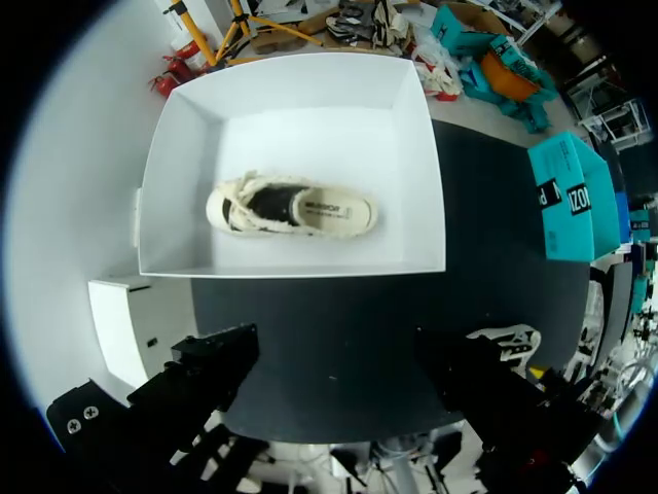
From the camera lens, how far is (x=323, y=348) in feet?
1.132

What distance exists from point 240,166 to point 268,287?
221mm

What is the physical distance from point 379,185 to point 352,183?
0.152 ft

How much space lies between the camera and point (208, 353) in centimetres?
6.3

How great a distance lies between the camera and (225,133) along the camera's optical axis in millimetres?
340

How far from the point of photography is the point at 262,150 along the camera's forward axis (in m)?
0.341

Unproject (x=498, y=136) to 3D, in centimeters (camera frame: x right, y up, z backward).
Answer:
(120.9, 86.5, -109.8)

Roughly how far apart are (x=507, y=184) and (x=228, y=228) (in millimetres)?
550

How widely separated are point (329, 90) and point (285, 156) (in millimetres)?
142

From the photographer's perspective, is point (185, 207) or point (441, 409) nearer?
point (185, 207)

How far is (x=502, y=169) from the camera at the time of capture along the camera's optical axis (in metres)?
0.347

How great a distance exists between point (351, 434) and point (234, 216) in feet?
1.578

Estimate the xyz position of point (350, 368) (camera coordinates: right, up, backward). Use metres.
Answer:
(0.026, -0.205, -0.346)

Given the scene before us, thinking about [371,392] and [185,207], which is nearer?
[185,207]

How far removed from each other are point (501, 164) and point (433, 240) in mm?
336

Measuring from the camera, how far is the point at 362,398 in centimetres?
34.7

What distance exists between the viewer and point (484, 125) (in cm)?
109.5

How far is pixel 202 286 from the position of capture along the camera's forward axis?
0.341 m

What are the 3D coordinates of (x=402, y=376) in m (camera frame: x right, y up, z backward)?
(0.126, -0.231, -0.347)

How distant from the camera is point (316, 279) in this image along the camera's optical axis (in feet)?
1.128
